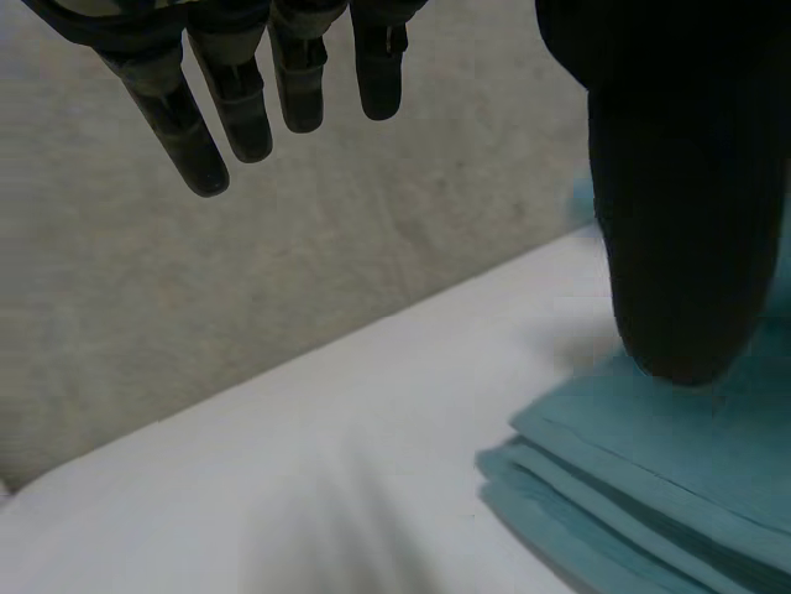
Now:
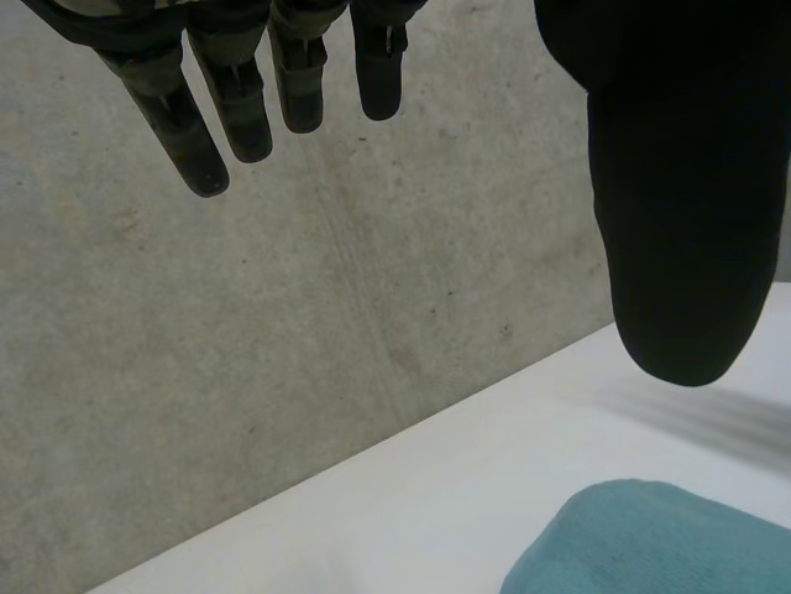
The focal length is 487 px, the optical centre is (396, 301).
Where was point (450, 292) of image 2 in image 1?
[460, 164]
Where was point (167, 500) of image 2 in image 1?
[173, 364]
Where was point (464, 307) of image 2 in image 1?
[474, 181]
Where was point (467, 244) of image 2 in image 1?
[479, 112]
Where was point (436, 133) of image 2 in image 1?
out of view
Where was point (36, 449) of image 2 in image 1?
[40, 305]
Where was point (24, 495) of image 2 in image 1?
[32, 350]
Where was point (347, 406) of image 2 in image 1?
[353, 278]
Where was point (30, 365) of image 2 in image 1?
[27, 218]
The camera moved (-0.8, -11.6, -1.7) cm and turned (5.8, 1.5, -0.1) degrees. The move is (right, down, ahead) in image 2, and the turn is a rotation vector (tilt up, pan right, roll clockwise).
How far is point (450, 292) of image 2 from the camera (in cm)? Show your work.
In image 1: (460, 164)
Lens distortion: small
Without the rotation = (460, 164) rotated by (-5.8, -1.5, 0.1) degrees = (446, 216)
Parallax in y = 216 − 292 = -76 px
Pixels from centre = 216 − 301 = -85 px
Depth = (focal length × move down − pixels from centre × move ahead) ÷ parallax = (487 × (-11.6) − (-85) × (-1.7)) ÷ (-76) = (-5649.2 − 144.5) ÷ (-76) = -5793.7 ÷ (-76) = 76.2 cm
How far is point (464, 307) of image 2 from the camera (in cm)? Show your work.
In image 1: (474, 181)
Lens distortion: small
Without the rotation = (474, 181) rotated by (-5.8, -1.5, 0.1) degrees = (460, 233)
Parallax in y = 233 − 307 = -74 px
Pixels from centre = 233 − 301 = -68 px
Depth = (focal length × move down − pixels from centre × move ahead) ÷ parallax = (487 × (-11.6) − (-68) × (-1.7)) ÷ (-74) = (-5649.2 − 115.6) ÷ (-74) = -5764.8 ÷ (-74) = 77.9 cm
